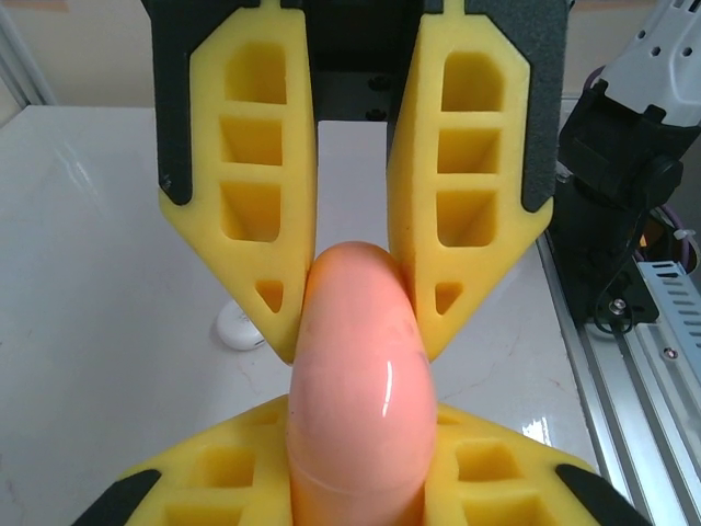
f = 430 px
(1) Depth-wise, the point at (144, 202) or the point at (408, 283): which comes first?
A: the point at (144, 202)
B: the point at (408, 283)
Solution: B: the point at (408, 283)
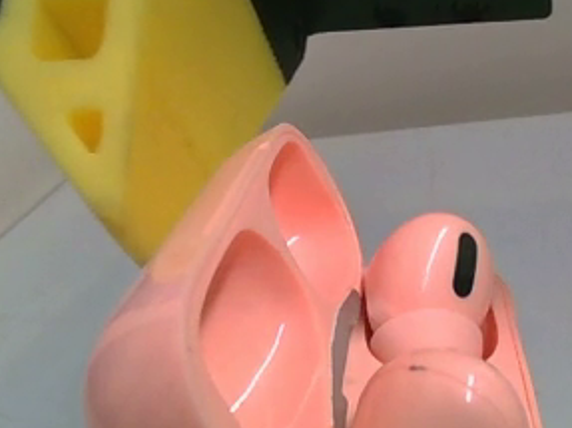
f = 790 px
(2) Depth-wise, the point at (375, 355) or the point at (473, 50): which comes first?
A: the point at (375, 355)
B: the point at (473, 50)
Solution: A: the point at (375, 355)
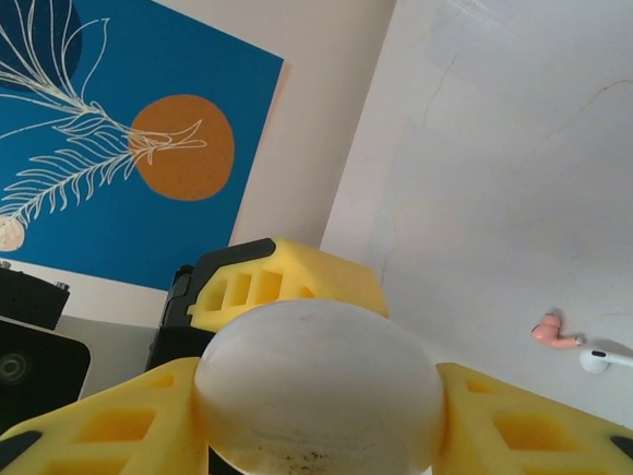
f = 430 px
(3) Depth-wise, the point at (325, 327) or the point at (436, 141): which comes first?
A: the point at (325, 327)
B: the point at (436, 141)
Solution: A: the point at (325, 327)
